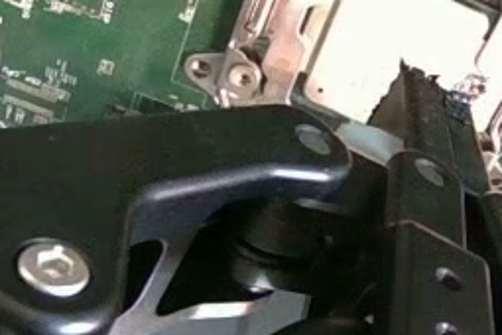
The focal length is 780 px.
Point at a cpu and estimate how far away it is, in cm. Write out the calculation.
Position in the image: (392, 26)
Edge pixels: (325, 22), (455, 83)
Span in pixels = sqrt((455 - 325)^2 + (83 - 22)^2) = 144 px
Physical span ≈ 3.9 cm
Depth = focal length * physical span / span in pixels = 780 * 3.9 / 144 = 21.1 cm
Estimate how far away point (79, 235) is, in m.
0.076
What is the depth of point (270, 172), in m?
0.102
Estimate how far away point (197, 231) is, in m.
0.107
